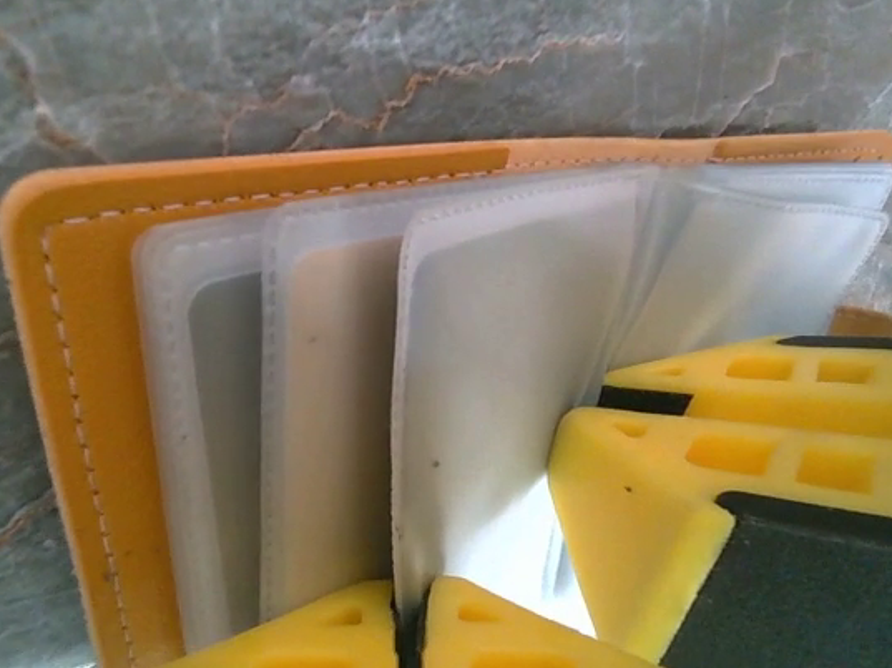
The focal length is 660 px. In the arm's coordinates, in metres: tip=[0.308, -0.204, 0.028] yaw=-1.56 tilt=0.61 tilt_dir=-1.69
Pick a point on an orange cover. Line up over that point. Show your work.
Orange cover: pixel (70, 223)
Where the gripper would land: (349, 542)
Offset right in the image: about -0.028 m
Offset up in the image: about 0.059 m
Image right, in the arm's axes = (cos(yaw), sin(yaw)) = (cos(-1.56), sin(-1.56)) = (0.011, -1.000)
Image up, in the arm's axes = (-sin(yaw), cos(yaw)) = (1.000, 0.011)
Move = offset right * image right + offset up * image up = -0.028 * (0.011, -1.000) + 0.059 * (1.000, 0.011) = (0.059, 0.029) m
New position = tip + move = (0.308, -0.204) + (0.059, 0.029) = (0.367, -0.175) m
Length of the move = sqrt(0.059^2 + 0.029^2) = 0.066 m
Already lined up (within 0.02 m)? 0.066 >= 0.02, so no
